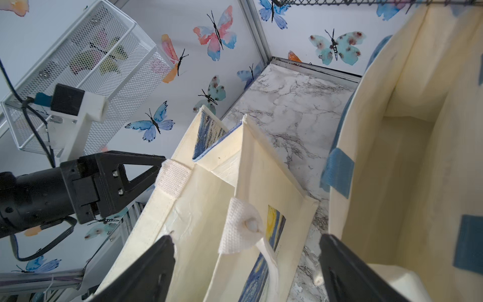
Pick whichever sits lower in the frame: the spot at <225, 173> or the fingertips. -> the fingertips
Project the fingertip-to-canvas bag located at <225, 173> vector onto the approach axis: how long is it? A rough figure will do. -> 11cm
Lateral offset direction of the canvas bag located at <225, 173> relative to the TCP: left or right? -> left
